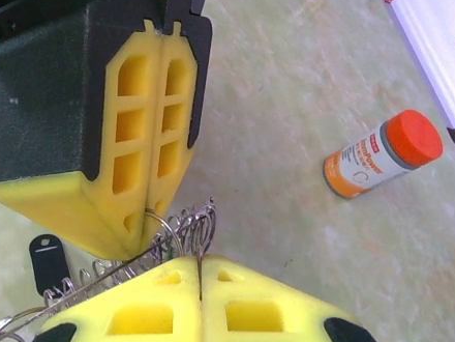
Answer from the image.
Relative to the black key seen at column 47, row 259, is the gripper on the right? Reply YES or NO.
YES
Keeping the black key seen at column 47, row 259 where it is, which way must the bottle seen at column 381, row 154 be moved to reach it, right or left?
left
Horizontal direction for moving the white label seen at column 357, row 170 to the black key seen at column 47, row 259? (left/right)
left
